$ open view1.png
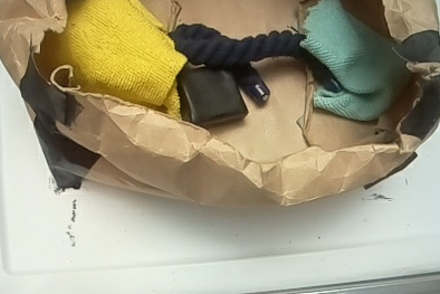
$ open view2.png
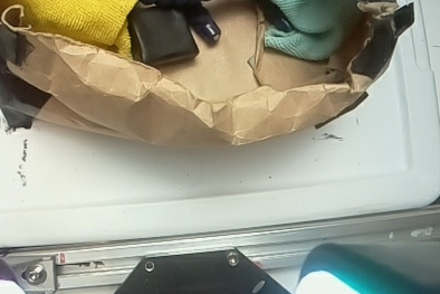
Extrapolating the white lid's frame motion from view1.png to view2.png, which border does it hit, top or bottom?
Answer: Top.
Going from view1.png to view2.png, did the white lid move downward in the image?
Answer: No.
